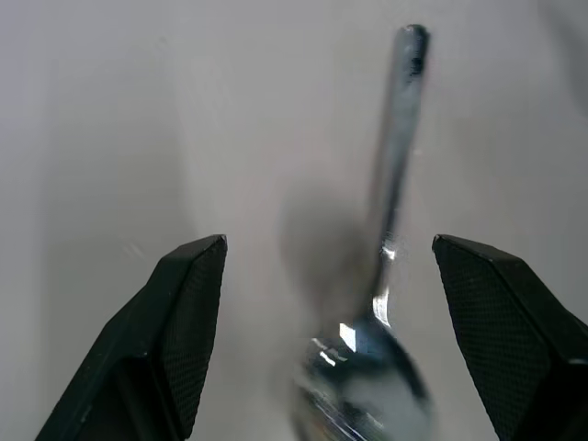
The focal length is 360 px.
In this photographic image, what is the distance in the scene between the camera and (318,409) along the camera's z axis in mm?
106

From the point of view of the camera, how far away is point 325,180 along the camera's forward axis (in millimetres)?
132

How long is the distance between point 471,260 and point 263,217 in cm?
7.0

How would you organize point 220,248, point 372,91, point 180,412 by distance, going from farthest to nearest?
point 372,91, point 220,248, point 180,412

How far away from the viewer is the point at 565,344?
58 millimetres

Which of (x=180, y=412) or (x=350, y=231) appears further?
(x=350, y=231)

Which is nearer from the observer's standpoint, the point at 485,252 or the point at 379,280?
the point at 485,252

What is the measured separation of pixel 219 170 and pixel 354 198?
5.1 cm

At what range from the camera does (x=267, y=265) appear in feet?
0.40

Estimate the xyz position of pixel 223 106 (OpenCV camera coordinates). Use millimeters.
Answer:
(-28, -46, 142)

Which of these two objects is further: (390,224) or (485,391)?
(390,224)

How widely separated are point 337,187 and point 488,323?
7.1 cm

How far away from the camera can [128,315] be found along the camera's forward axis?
64 mm

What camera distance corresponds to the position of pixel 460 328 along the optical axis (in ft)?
0.28

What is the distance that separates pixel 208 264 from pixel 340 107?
0.286 feet

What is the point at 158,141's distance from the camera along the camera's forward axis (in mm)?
138

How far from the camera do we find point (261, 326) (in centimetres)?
11.4

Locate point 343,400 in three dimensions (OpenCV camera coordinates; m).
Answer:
(0.015, 0.053, 0.107)

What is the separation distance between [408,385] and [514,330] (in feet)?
0.17

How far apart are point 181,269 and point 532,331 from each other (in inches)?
2.58

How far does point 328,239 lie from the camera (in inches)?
4.91

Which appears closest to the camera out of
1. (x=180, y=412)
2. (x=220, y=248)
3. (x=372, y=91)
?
(x=180, y=412)

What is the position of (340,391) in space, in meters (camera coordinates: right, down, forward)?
(0.014, 0.051, 0.108)
